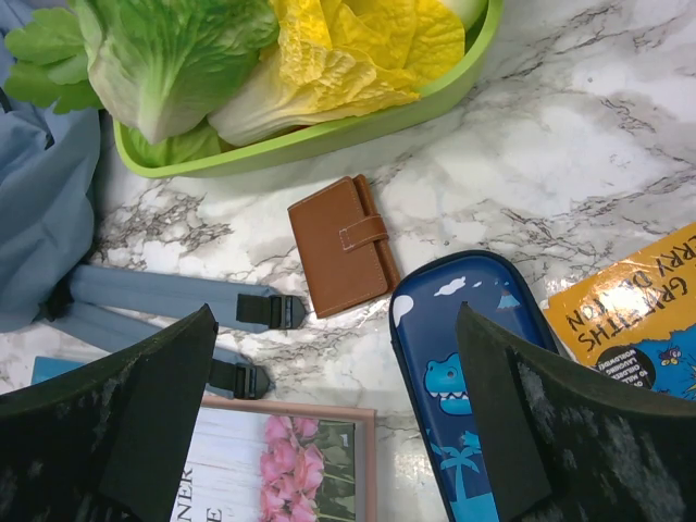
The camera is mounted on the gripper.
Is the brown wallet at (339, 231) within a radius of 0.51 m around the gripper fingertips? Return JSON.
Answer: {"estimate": true}
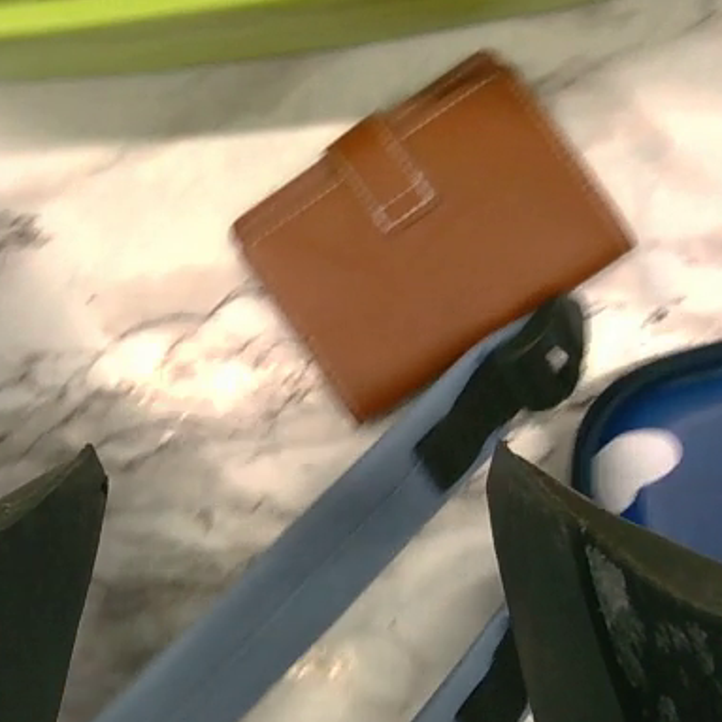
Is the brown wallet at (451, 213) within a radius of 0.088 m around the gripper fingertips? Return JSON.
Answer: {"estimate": false}
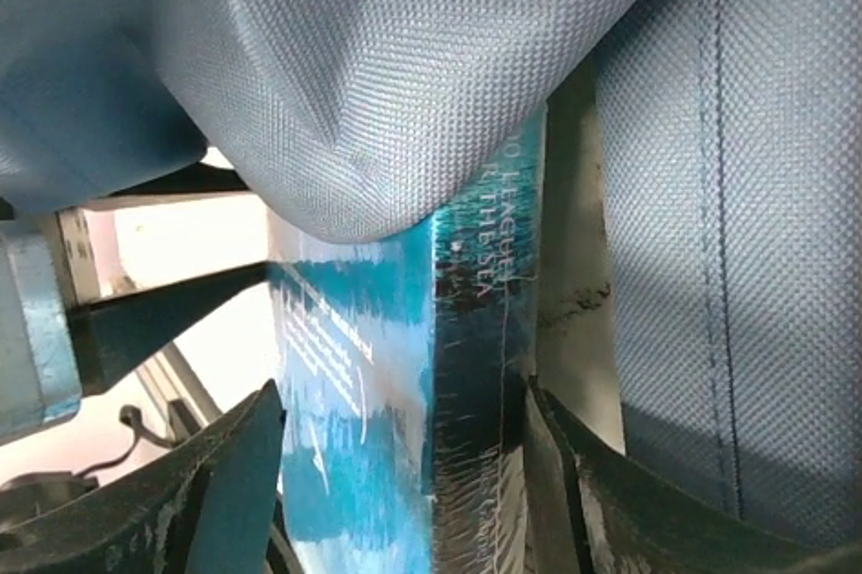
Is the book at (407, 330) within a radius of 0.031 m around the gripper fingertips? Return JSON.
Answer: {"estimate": true}
